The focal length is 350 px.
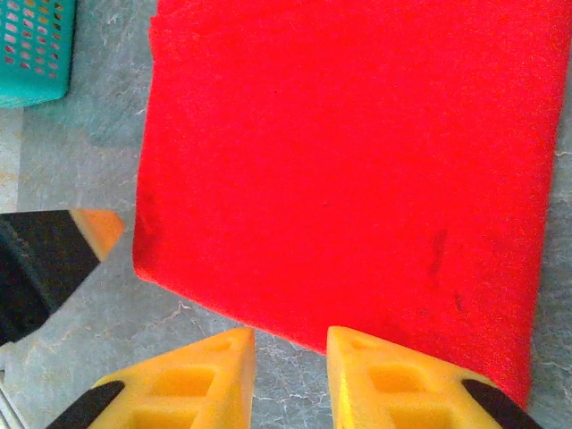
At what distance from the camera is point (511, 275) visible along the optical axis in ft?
0.393

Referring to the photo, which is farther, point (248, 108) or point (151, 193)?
point (151, 193)

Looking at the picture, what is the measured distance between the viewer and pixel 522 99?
0.392ft

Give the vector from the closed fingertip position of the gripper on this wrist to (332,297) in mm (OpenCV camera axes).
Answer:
(19, 4, 66)

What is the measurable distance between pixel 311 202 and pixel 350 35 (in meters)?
0.081

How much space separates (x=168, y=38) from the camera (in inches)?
9.57

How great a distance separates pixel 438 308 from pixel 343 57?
0.119 metres

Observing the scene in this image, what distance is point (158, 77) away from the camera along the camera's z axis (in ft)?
0.799

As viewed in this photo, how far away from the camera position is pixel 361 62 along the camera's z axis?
159 mm

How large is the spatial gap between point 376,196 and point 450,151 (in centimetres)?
3.4

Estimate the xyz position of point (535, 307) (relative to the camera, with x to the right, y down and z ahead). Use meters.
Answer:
(0.084, 0.033, 0.118)

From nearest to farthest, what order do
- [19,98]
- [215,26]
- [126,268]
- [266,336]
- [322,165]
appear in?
[322,165] → [266,336] → [215,26] → [126,268] → [19,98]

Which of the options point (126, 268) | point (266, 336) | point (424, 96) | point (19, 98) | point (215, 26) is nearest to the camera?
point (424, 96)

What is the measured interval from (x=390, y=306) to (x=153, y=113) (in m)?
0.198

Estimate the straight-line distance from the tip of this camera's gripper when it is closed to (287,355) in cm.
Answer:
10.0

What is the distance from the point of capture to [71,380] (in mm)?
367

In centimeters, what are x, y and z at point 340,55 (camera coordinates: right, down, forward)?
(2.4, -7.4, 16.6)

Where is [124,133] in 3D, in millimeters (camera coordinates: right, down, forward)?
(-148, -70, 312)

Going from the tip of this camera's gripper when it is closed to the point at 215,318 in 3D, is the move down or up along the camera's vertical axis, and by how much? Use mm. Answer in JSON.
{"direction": "down", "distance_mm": 33}

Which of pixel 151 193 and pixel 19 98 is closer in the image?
pixel 151 193

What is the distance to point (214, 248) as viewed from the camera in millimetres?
205

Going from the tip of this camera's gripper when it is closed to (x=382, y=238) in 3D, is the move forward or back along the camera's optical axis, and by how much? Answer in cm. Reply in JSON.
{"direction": "forward", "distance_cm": 5.3}

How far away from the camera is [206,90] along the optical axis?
21.9cm

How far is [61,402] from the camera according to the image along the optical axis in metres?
0.384

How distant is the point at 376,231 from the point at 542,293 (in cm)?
6.1

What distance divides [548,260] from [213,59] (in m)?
0.204

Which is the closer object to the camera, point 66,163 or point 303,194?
point 303,194
